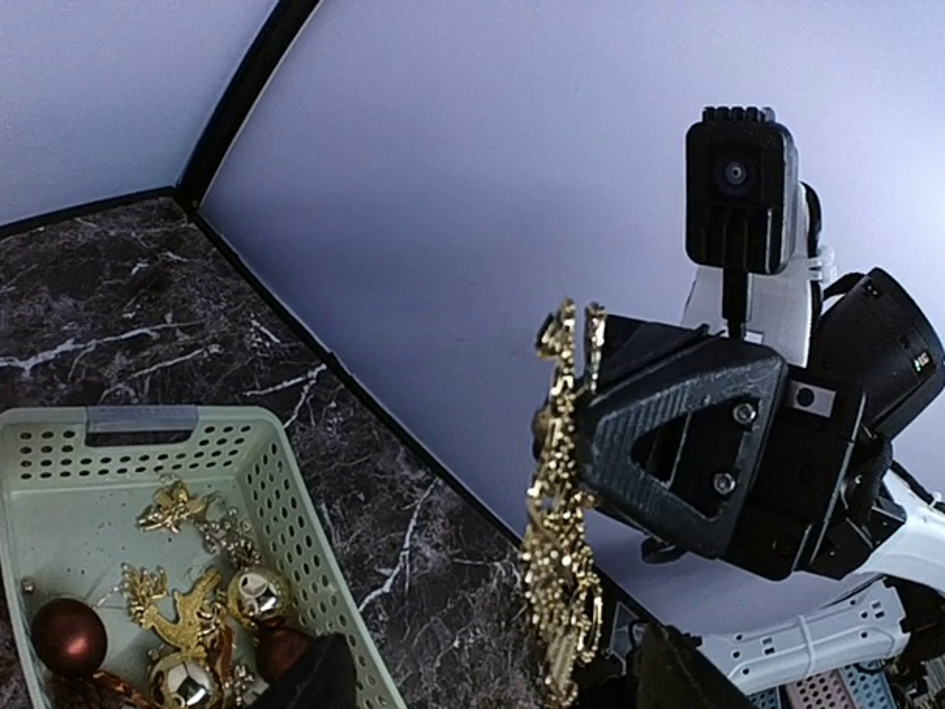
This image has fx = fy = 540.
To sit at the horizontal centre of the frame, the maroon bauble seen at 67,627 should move right.
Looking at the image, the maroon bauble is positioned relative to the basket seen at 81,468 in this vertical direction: down.
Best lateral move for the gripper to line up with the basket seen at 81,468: left.
